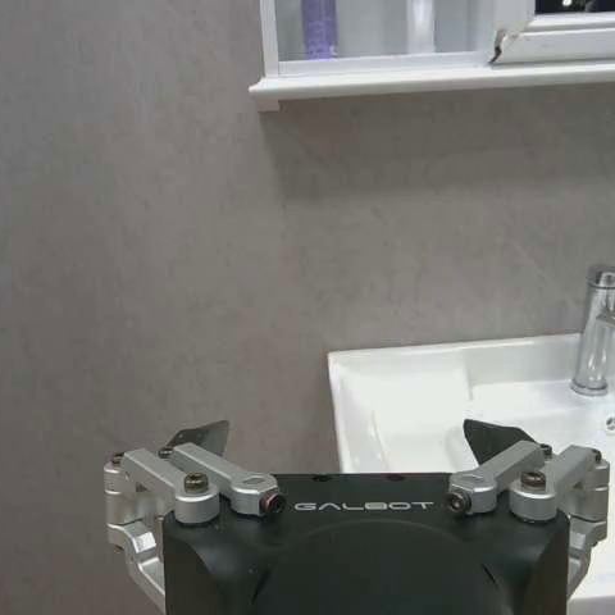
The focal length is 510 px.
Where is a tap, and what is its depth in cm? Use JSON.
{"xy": [605, 278], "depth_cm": 69.9}
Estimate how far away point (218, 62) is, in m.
0.696
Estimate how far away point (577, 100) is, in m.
0.728
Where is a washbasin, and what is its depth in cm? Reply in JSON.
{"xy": [402, 400], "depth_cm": 75.5}
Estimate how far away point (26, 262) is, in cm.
75.2
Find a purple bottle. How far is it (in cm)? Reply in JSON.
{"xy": [317, 26], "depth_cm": 62.1}
